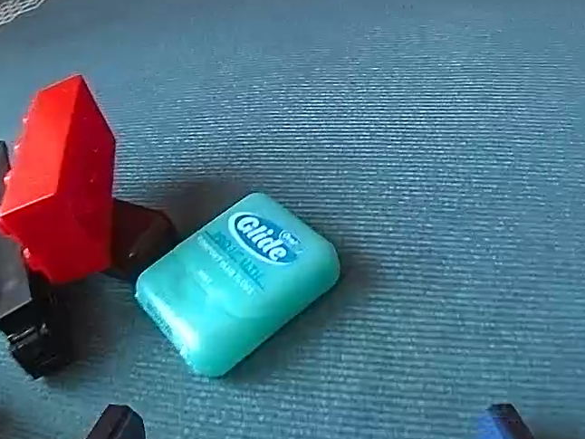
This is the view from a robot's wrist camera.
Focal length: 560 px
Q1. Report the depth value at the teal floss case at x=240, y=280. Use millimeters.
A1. I'd estimate 145 millimeters.

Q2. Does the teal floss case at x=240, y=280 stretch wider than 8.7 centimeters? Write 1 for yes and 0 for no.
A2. 0

